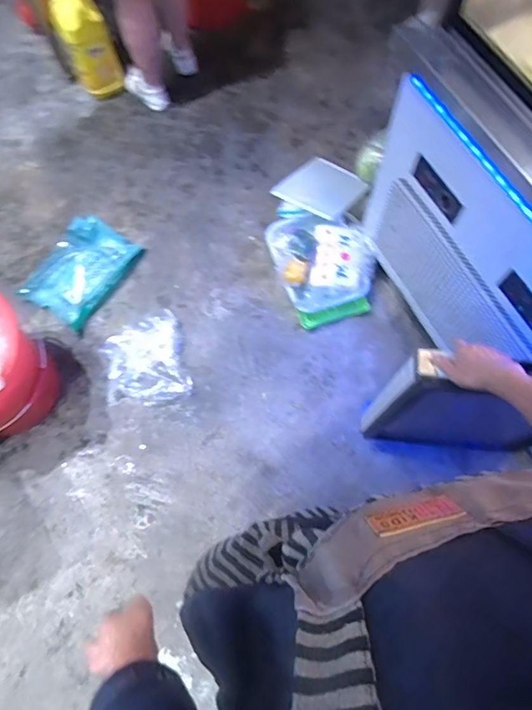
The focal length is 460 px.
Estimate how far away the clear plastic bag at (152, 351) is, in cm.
138.1
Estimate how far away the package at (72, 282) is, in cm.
143.8
